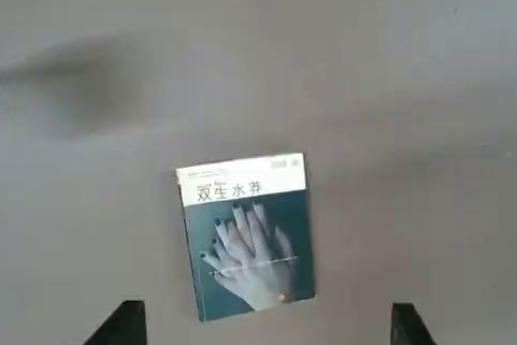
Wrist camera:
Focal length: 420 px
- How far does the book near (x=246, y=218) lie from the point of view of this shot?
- approximately 55.7 cm
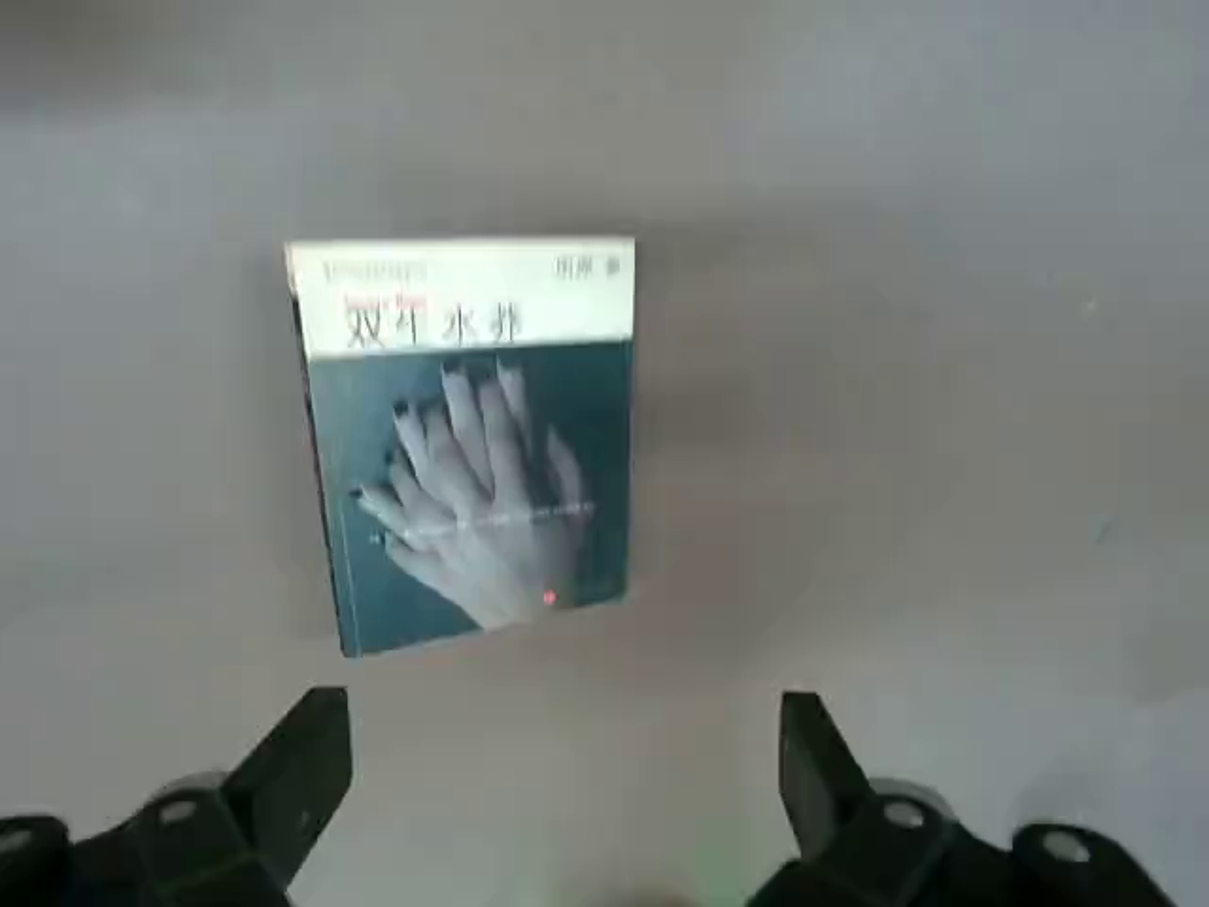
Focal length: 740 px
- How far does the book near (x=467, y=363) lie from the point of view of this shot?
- approximately 36.6 cm
